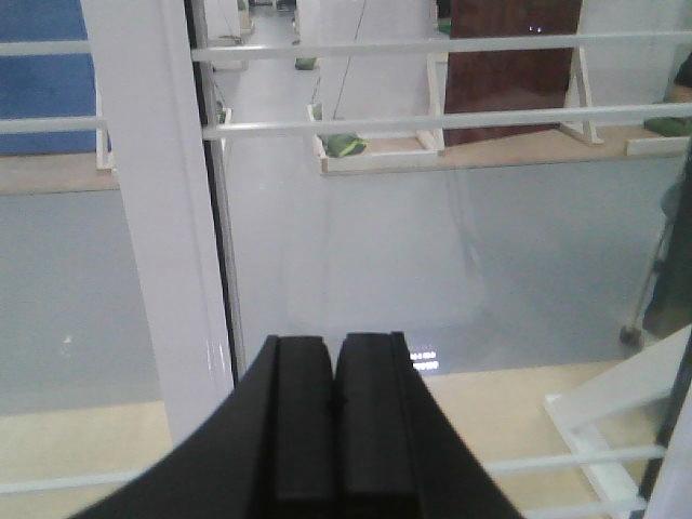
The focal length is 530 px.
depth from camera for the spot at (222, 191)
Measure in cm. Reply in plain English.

It's about 49.3 centimeters away.

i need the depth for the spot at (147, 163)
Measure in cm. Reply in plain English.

Looks like 47.4 centimeters.

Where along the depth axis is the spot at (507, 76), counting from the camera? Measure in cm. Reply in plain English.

It's 48.3 centimeters away.

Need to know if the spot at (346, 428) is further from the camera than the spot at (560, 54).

Nope.

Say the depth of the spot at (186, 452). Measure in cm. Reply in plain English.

It's roughly 7.9 centimeters from the lens.

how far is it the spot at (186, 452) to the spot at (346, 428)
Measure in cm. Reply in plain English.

Estimated: 2.4 centimeters.

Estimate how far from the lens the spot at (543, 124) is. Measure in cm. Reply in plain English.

Estimated at 50.6 centimeters.

